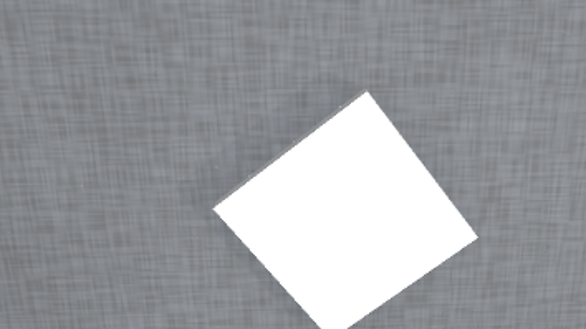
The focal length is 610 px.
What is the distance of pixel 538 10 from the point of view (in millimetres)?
168

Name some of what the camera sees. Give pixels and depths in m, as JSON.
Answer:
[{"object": "tile", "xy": [346, 215], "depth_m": 0.180}]

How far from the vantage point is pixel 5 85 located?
0.18 metres

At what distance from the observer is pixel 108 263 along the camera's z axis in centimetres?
19.5

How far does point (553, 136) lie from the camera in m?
0.18

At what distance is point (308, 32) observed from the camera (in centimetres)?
17.2

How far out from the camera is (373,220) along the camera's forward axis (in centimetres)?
18.0

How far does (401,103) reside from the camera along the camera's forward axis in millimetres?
177

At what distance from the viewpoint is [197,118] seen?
0.18 m
